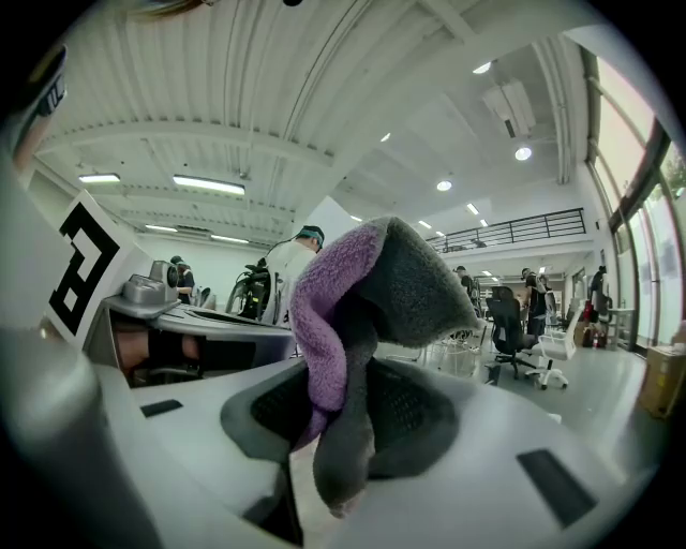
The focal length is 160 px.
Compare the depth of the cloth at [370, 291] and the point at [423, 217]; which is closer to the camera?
the cloth at [370, 291]
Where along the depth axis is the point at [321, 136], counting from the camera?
roughly 149.3 cm
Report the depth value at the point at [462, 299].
roughly 7.0 cm
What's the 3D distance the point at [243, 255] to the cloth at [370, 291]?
roughly 560.7 cm
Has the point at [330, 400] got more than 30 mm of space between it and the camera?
yes
